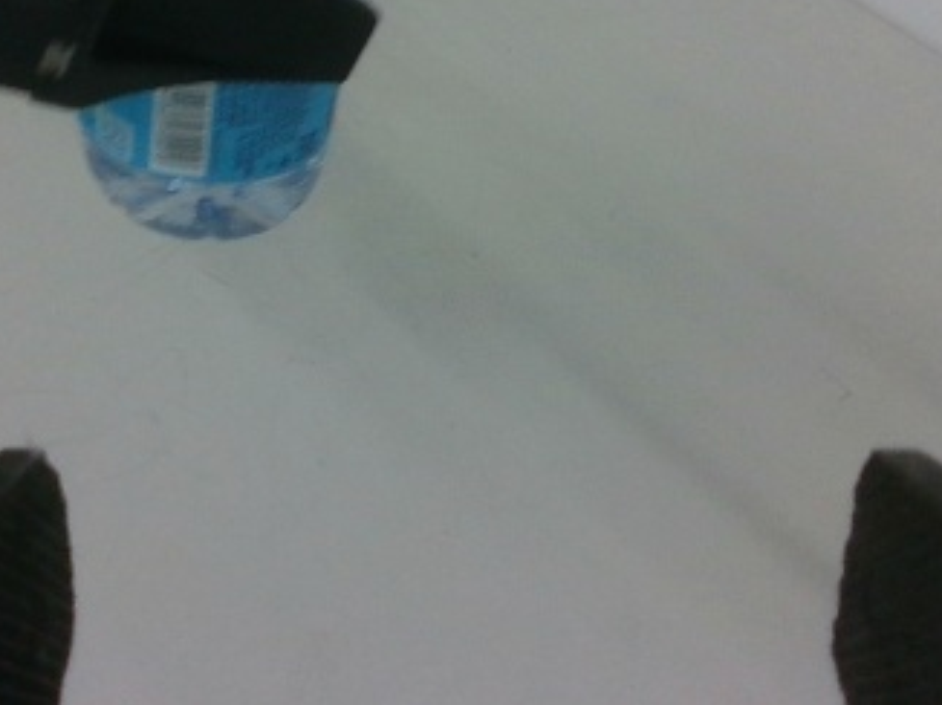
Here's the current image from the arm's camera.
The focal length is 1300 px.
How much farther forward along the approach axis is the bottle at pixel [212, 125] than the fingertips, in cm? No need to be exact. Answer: Approximately 20 cm.
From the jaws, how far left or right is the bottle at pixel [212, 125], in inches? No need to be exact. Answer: My estimate is 2 in to the left.
